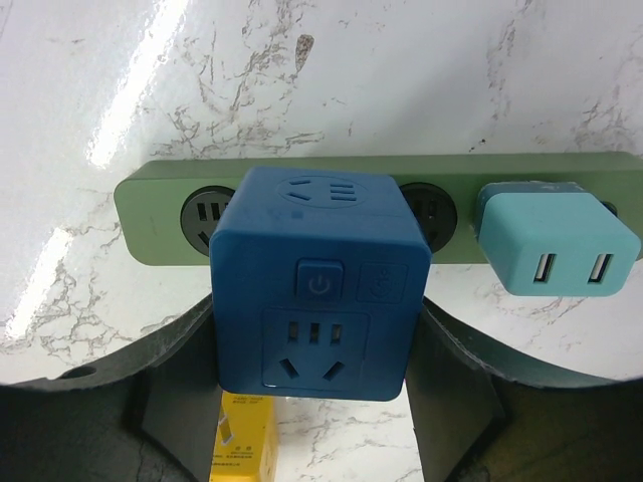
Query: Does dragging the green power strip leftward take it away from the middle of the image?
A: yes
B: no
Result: A
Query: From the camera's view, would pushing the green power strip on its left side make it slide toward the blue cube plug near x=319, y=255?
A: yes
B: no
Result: A
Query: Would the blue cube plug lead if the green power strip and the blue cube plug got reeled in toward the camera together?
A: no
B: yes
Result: B
